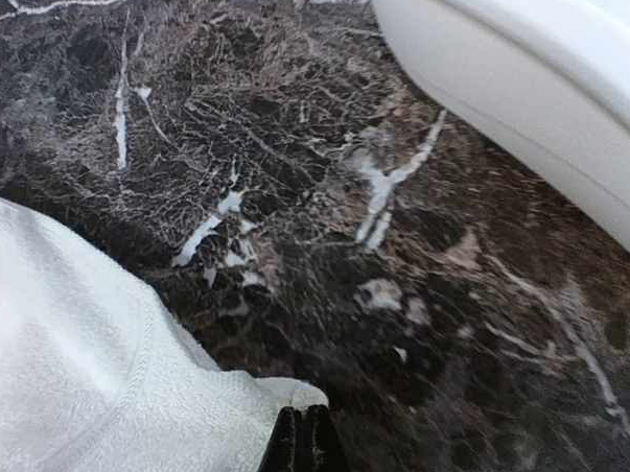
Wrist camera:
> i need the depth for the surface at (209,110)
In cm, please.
14.7 cm
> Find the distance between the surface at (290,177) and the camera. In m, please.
0.137 m
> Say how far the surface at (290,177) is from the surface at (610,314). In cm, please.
15.1 cm
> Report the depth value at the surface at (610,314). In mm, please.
116 mm
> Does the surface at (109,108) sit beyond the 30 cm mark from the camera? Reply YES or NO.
NO
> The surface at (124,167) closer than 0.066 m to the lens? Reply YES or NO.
NO
